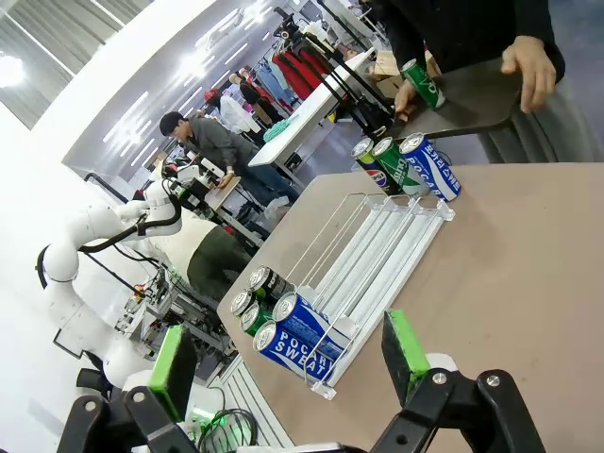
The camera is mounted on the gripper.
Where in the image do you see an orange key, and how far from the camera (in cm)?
not found
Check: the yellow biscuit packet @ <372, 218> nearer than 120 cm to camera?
yellow biscuit packet not found
